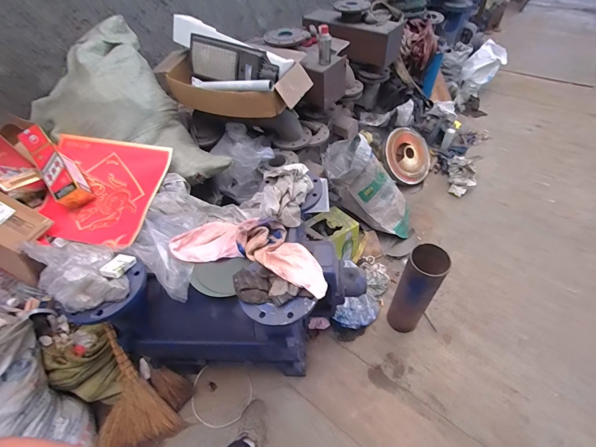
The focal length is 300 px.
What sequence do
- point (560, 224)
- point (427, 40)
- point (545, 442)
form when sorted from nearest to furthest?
point (545, 442)
point (560, 224)
point (427, 40)

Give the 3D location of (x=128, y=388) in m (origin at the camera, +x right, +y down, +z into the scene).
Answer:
(-0.688, 0.671, 1.249)

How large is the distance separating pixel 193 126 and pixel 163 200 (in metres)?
0.671

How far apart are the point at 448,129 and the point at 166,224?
217.0cm

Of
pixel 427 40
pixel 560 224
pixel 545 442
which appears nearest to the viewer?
pixel 545 442

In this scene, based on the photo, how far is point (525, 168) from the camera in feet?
7.083

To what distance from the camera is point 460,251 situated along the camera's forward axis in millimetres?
1747

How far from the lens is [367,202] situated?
1674 millimetres

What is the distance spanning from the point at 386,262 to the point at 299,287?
3.352 ft

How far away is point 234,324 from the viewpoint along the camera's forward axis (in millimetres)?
1069

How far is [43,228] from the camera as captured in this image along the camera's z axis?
1055 mm

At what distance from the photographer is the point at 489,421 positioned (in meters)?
1.224

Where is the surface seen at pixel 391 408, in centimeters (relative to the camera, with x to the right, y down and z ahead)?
(40.6, 79.9, 128.4)

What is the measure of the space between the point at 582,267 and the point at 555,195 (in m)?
0.606

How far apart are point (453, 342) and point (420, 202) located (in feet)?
3.154

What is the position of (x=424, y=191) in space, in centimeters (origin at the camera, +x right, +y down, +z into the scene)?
(89.7, -22.6, 212.9)

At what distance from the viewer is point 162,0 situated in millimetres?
1780

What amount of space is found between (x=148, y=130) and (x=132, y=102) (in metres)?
0.127

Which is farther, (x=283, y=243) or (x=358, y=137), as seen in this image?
(x=358, y=137)

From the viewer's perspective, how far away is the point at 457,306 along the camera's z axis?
1.550 metres

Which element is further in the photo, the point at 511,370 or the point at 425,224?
the point at 425,224

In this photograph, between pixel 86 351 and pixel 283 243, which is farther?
pixel 86 351

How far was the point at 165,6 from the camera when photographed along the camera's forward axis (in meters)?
1.814
